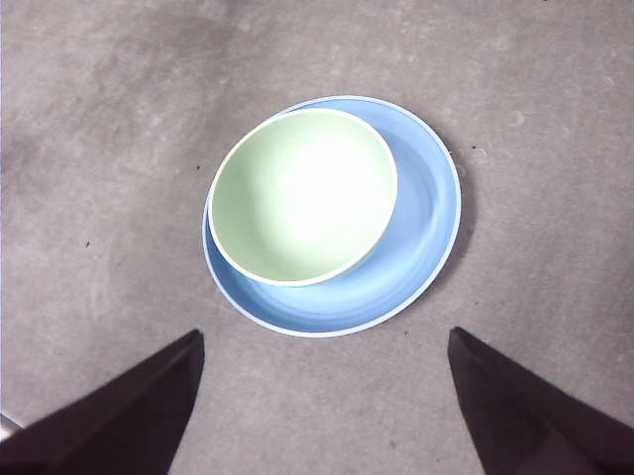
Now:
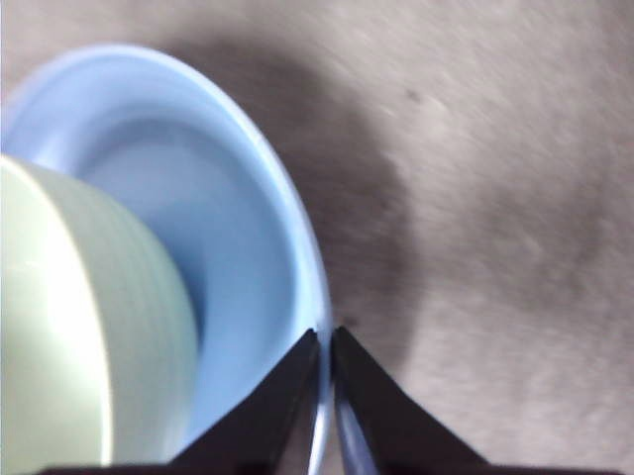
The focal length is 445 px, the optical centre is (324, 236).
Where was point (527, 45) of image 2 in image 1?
[523, 138]
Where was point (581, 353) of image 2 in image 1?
[530, 251]
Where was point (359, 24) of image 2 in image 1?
[454, 116]
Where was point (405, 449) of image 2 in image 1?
on the gripper
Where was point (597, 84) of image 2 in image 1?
[547, 156]
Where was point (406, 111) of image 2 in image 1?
[470, 152]
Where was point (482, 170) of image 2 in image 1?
[499, 179]
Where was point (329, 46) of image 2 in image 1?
[439, 121]
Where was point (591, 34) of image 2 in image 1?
[547, 139]
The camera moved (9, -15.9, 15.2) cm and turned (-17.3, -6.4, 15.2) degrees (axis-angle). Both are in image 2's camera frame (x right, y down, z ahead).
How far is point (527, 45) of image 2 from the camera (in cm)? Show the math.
Same point in image 1: (523, 138)
Lens distortion: small
With the camera's turn undone = (523, 138) rotated by (17.3, 6.4, -15.2) degrees = (561, -99)
Parallax in y = -99 - 45 = -144 px
Pixels from centre = -99 - 236 = -335 px
Depth = (focal length × move down - pixels from centre × move ahead) / parallax = (445 × (-15.9) - (-335) × 15.2) / (-144) = (-7075.5 - (-5092)) / (-144) = -1983.5 / (-144) = 13.8 cm
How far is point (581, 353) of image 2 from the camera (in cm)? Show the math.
Same point in image 1: (530, 251)
Lens distortion: small
With the camera's turn undone = (530, 251) rotated by (17.3, 6.4, -15.2) degrees = (585, 42)
Parallax in y = 42 - 353 = -311 px
Pixels from centre = 42 - 236 = -194 px
Depth = (focal length × move down - pixels from centre × move ahead) / parallax = (445 × (-15.9) - (-194) × 15.2) / (-311) = (-7075.5 - (-2948.8)) / (-311) = -4126.7 / (-311) = 13.3 cm
